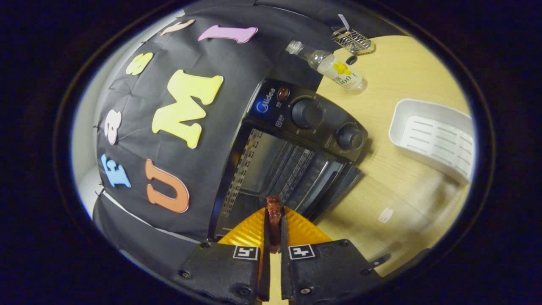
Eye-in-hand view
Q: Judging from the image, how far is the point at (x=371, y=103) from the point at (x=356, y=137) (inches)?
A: My estimate is 5.8 inches.
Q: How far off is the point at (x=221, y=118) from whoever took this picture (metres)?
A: The point at (x=221, y=118) sits about 0.501 metres away.
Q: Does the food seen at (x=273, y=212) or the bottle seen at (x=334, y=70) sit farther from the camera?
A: Farther: the bottle
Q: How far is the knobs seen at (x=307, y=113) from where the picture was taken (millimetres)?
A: Somewhere near 132 millimetres.
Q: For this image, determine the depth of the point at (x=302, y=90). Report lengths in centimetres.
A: I'd say 12.9 centimetres.
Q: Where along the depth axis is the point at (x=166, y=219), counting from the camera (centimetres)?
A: 60.9 centimetres.
